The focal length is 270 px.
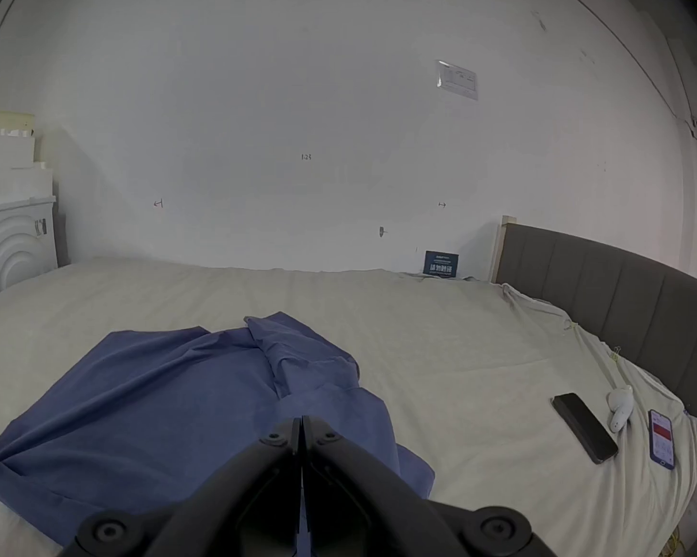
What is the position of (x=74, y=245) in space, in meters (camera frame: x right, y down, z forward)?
(-1.394, -0.214, 0.915)

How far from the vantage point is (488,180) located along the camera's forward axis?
47.00 inches

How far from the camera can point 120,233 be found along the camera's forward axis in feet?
3.166

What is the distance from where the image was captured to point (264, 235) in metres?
1.094

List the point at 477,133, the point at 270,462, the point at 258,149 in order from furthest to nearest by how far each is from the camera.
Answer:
the point at 477,133, the point at 258,149, the point at 270,462

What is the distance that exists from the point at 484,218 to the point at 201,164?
1311 millimetres

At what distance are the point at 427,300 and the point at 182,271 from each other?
0.855m

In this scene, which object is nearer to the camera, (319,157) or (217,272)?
(217,272)

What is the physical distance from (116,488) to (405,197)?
1.249 metres

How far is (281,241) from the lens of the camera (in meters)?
1.113

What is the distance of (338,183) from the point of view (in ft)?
3.597

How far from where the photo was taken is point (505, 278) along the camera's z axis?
3.686 ft

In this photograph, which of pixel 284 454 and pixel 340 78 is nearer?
pixel 284 454

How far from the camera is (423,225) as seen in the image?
3.938ft

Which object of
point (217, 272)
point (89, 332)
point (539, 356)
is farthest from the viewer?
point (217, 272)

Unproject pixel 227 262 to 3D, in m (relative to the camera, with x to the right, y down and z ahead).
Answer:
(-0.517, -0.073, 1.093)

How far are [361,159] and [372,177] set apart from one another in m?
0.089

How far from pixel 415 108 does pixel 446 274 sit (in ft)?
2.561

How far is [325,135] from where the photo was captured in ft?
3.393

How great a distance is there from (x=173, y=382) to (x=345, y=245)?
927 mm

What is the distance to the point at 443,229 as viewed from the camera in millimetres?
1221

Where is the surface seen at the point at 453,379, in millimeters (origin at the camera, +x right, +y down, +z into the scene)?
(186, 170, 433)

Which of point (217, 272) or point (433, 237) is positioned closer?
point (217, 272)
